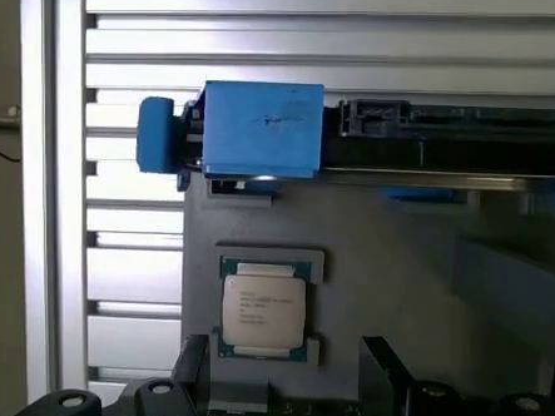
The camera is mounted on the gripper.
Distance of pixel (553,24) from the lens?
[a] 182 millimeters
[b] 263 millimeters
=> [b] 263 millimeters
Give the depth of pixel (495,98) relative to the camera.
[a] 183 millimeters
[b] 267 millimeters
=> [b] 267 millimeters
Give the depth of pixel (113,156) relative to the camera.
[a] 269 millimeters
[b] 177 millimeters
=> [a] 269 millimeters
